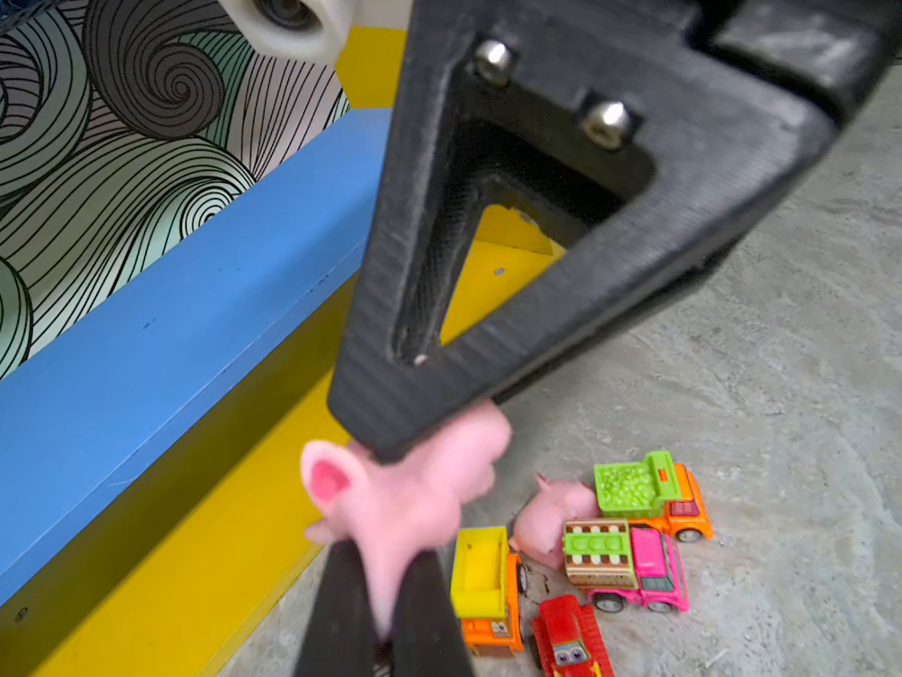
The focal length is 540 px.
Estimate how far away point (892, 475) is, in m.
0.251
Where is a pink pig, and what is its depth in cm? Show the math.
Location: (388, 507)
Endpoints: (322, 441), (456, 533)
Apparent size = √((456 - 322)² + (533 - 441)²) = 163 px
Physical size ≈ 2.7 cm
Distance from the camera = focal length × physical size / apparent size = 540 × 2.7 / 163 = 8.9 cm
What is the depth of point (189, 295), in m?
0.367
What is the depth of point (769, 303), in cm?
34.6
